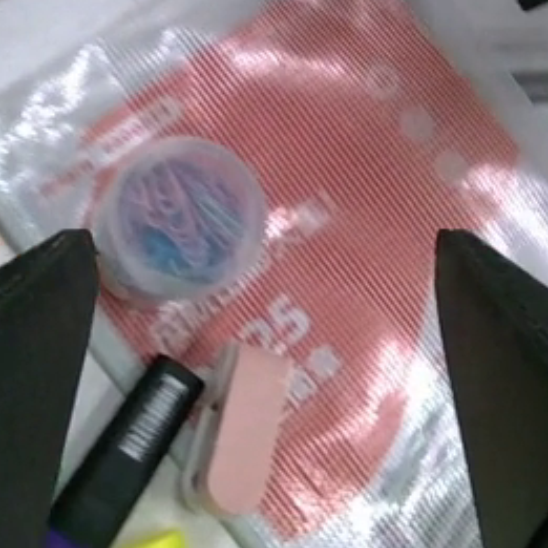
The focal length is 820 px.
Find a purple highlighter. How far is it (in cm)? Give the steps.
Pixel: (87, 517)
Endpoints: (70, 480), (126, 514)
Span in pixels = sqrt((126 - 70)**2 + (514 - 480)**2) = 66 px
Physical span ~ 2.4 cm
Depth = focal length * physical span / span in pixels = 820 * 2.4 / 66 = 29.8 cm
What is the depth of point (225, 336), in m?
0.344
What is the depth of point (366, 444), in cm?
35.1
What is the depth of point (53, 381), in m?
0.124
